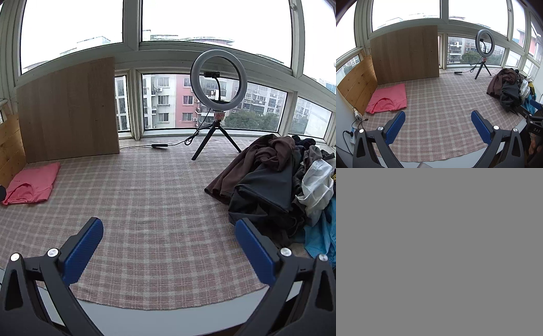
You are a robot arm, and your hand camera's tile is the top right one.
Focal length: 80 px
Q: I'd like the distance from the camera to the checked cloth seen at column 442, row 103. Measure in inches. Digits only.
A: 17.1
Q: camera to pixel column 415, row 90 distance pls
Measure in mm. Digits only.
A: 510
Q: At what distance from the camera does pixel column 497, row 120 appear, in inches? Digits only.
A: 12.7
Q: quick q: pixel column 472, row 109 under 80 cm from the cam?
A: yep
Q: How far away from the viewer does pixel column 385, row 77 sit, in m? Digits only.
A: 0.546
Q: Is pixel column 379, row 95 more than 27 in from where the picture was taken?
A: nope
